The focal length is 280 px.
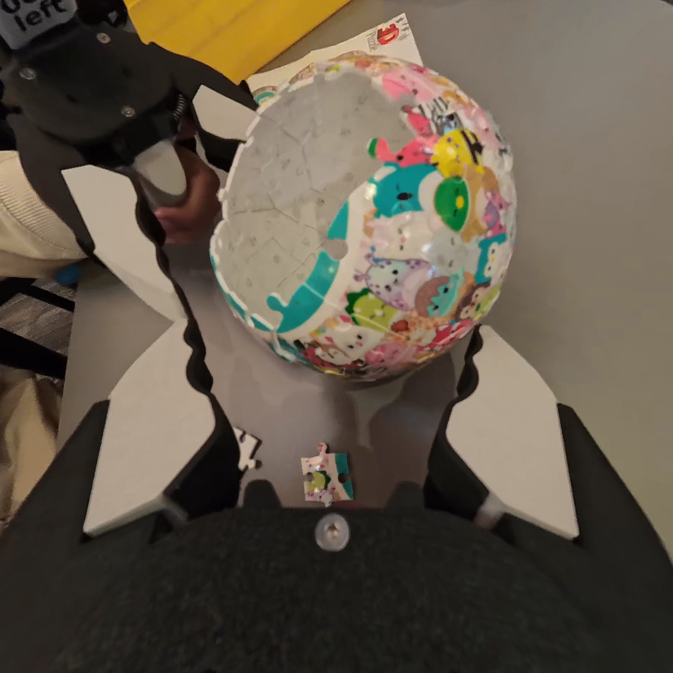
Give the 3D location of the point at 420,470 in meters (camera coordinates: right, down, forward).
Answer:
(0.047, 0.074, 0.156)

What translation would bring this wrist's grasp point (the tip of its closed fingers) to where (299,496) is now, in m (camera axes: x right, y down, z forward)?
(-0.022, 0.107, 0.027)

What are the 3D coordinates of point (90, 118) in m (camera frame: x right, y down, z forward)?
(-0.121, -0.107, 0.139)

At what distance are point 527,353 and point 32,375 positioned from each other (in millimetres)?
539

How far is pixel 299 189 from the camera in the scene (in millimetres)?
80

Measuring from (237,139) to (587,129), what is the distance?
9.21 inches

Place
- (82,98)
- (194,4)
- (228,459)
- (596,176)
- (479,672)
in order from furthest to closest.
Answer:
(194,4) → (596,176) → (82,98) → (228,459) → (479,672)

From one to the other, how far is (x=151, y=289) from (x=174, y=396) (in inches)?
3.38

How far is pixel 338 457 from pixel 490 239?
138 mm

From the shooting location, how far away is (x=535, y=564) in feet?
0.160

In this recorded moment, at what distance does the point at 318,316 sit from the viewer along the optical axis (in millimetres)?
86

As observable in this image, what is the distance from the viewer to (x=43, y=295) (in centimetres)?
70.2

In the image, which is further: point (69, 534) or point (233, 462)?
point (233, 462)

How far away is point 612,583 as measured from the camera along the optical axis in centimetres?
4.7

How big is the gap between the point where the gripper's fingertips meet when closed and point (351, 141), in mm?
79

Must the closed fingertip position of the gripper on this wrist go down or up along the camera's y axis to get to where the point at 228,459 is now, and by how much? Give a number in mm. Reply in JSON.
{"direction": "down", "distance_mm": 41}

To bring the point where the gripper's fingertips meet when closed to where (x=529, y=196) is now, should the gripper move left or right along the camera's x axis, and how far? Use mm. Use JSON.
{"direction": "right", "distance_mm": 131}

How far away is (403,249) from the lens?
7.6 centimetres

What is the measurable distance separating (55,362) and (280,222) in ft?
1.980

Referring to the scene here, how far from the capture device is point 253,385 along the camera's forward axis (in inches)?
8.11

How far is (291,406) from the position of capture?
192 millimetres

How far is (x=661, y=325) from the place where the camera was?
14.5cm

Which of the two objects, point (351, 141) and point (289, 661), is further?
point (351, 141)

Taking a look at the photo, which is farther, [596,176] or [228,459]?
[596,176]

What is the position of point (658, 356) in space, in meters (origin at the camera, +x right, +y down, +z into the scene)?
(0.161, 0.010, 0.141)

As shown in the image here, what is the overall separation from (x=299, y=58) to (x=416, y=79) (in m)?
0.375

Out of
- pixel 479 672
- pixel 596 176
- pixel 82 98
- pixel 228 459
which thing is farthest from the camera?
pixel 596 176
